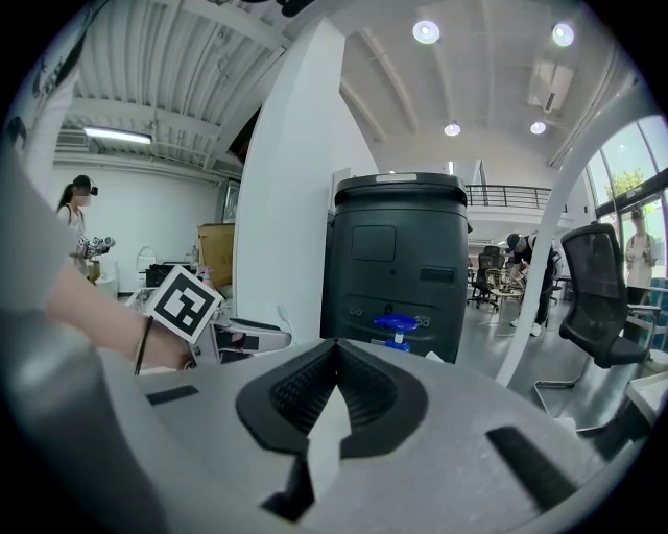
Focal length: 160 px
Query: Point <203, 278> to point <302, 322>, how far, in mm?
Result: 521
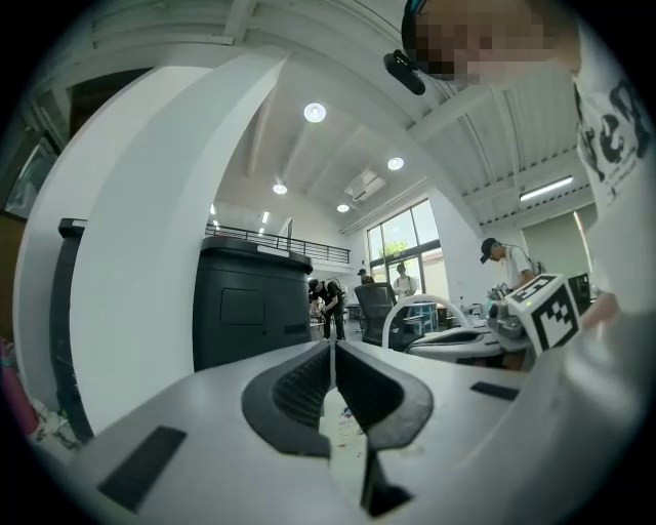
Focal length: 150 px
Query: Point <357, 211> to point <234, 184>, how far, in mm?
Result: 5698
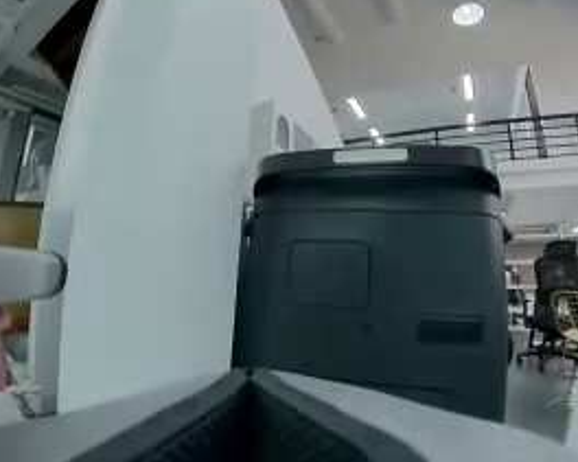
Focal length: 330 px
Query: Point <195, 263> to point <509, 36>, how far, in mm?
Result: 7122
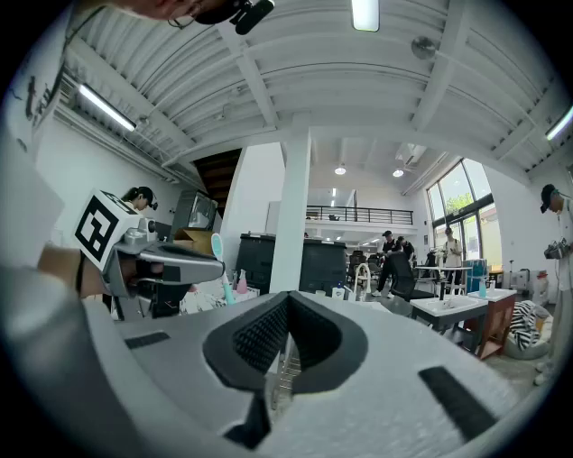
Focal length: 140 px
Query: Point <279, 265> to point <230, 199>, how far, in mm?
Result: 1158
